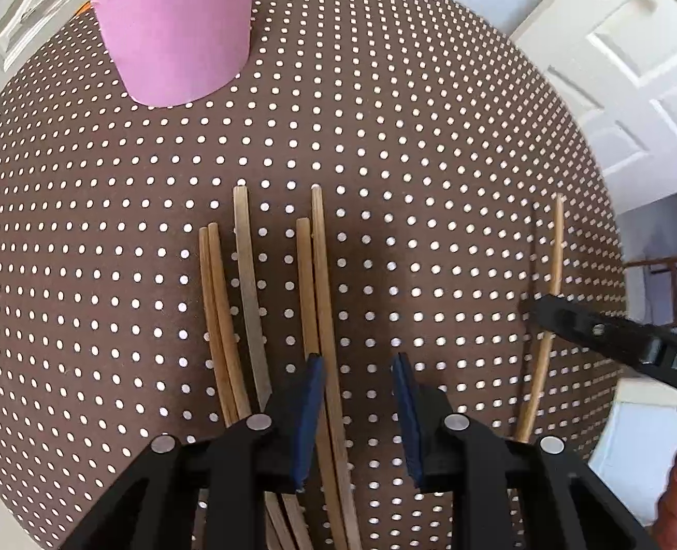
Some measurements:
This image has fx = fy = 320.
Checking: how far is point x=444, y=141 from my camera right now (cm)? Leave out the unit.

14.6

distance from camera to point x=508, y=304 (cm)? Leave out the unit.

13.7

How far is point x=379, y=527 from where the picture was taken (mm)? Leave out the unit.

104

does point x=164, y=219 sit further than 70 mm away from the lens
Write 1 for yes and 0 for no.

1

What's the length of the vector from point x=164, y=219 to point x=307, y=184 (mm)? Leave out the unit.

59

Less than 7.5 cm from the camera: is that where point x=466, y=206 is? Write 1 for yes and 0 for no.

0

